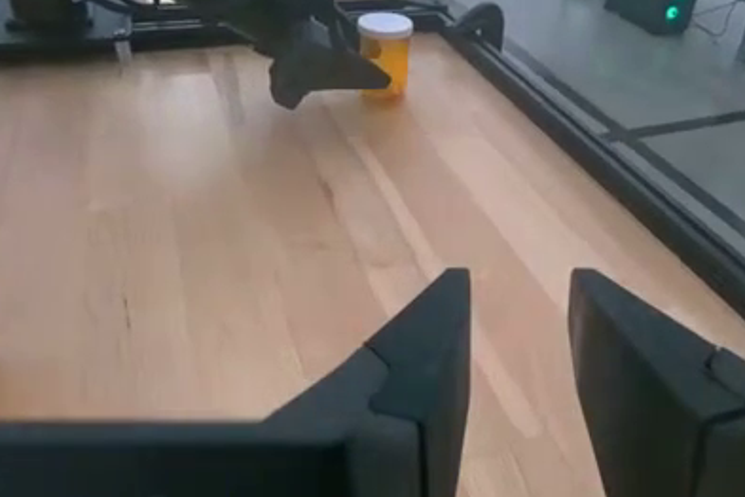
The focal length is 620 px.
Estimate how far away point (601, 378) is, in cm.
8.7
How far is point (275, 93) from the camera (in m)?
0.433
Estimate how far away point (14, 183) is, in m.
0.381
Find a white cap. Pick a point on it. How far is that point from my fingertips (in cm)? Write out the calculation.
Where the fingertips would meet: pixel (525, 305), depth ≈ 10.9 cm
White cap: pixel (381, 25), depth ≈ 50.8 cm
Ahead = object depth − fingertip depth = 50.8 − 10.9 = 39.9 cm
Right of the fingertips ≈ -8.0 cm
Down from the fingertips ≈ -16.2 cm
Distance = √(ahead² + right² + down²) = √(39.9² + (-8.0)² + (-16.2)²) = 43.8 cm
